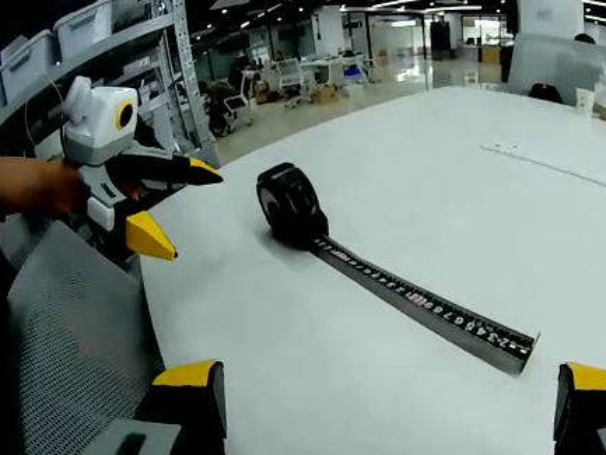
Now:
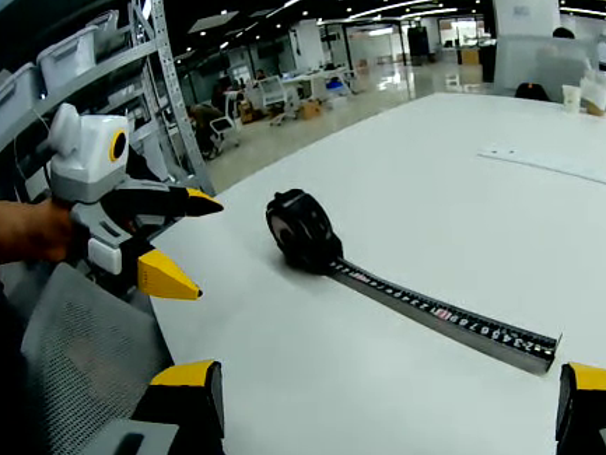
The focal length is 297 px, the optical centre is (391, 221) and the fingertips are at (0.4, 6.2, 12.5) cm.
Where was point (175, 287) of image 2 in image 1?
[155, 247]
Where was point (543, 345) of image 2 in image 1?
[519, 343]
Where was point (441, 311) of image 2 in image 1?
[416, 296]
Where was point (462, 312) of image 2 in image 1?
[438, 300]
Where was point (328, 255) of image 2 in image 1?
[312, 231]
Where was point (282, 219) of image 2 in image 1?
[270, 191]
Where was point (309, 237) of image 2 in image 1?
[295, 211]
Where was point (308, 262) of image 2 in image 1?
[292, 236]
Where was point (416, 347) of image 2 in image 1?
[386, 331]
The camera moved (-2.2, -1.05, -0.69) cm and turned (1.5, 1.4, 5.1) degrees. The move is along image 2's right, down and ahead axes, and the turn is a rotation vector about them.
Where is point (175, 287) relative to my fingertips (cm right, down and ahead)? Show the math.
In image 1: (155, 247)
Lens distortion: too large to triangulate
Depth by eye ≈ 15.0 cm
Right of the camera ≈ -13.8 cm
Down from the camera ≈ 4.2 cm
Offset = (right, down, depth) - fingertips = (-13.8, 4.2, 15.0) - (0.4, 6.2, 12.5) = (-14.2, -2.0, 2.5) cm
Would closing now pinch that exact spot? no
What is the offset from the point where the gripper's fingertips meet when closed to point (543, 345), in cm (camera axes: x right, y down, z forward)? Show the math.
In image 1: (519, 343)
Lens distortion: too large to triangulate
Depth by eye ≈ 19.4 cm
Right of the camera ≈ 11.8 cm
Down from the camera ≈ 9.7 cm
Offset = (right, down, depth) - fingertips = (11.8, 9.7, 19.4) - (0.4, 6.2, 12.5) = (11.4, 3.5, 6.9) cm
Would closing now pinch that exact spot? no
